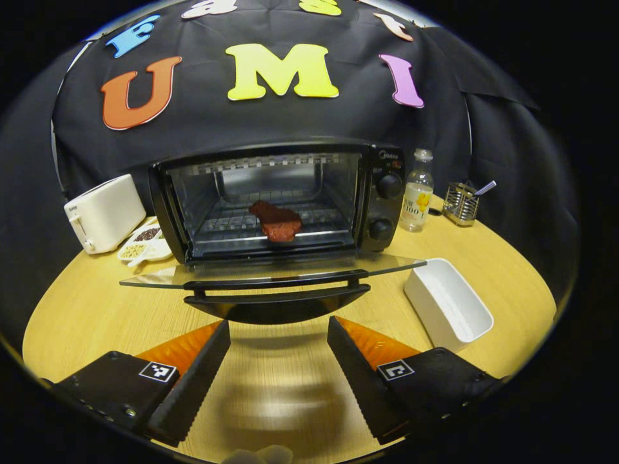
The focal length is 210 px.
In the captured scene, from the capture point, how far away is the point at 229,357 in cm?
16.0

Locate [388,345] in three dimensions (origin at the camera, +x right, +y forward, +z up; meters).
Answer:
(0.050, 0.098, -0.075)

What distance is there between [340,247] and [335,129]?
17.39 inches

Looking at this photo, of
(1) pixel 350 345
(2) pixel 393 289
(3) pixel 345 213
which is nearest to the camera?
(1) pixel 350 345

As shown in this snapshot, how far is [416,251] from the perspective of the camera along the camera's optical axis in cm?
33.2

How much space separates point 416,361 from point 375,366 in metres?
0.021

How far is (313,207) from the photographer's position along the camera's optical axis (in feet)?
1.248

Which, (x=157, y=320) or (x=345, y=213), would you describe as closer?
(x=157, y=320)

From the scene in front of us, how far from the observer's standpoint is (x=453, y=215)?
0.413 meters

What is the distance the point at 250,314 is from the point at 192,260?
0.199 m

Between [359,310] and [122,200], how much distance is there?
1.822 feet

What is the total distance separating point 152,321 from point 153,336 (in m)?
0.027

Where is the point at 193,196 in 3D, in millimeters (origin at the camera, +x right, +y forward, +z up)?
(-176, 274, 64)

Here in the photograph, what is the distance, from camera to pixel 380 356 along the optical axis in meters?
0.087

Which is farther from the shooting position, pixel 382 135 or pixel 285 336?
pixel 382 135

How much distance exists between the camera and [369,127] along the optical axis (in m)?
0.553

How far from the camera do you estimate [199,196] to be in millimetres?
302

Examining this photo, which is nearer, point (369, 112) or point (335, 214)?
point (335, 214)

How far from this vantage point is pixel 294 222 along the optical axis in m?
0.283

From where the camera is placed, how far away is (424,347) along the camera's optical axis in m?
0.169

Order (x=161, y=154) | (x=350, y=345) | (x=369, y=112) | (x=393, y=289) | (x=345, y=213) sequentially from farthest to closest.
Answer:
(x=369, y=112) → (x=161, y=154) → (x=345, y=213) → (x=393, y=289) → (x=350, y=345)

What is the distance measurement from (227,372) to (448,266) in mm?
299

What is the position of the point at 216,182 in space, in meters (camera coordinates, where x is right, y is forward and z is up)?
(-0.195, 0.394, 0.123)
